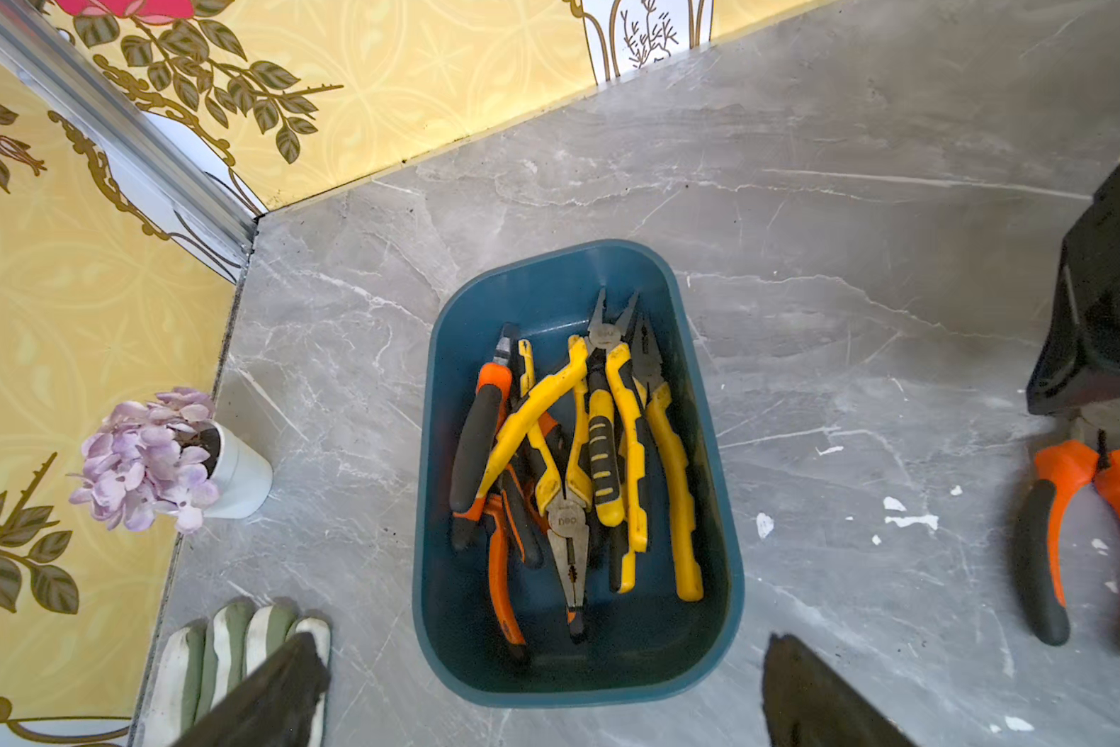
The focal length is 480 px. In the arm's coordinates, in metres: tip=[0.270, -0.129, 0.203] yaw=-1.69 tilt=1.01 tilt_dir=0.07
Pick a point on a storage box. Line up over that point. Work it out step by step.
Storage box: at (435, 435)
Where the gripper would land: (627, 669)
Offset right in the image ≈ -0.104 m
Offset up in the image ≈ 0.119 m
Image right, in the arm's axes = (cos(yaw), sin(yaw)) = (cos(-1.69), sin(-1.69)) = (-0.119, -0.993)
Image up, in the arm's axes = (-sin(yaw), cos(yaw)) = (0.993, -0.119)
Move = offset right × image right + offset up × image up = -0.104 × (-0.119, -0.993) + 0.119 × (0.993, -0.119) = (0.131, 0.089) m
Target = tip + move = (0.270, -0.129) + (0.131, 0.089) = (0.401, -0.040) m
Distance to move = √(0.131² + 0.089²) = 0.158 m
Lined up to begin with (within 0.02 m)? 0.158 ≥ 0.02, so no
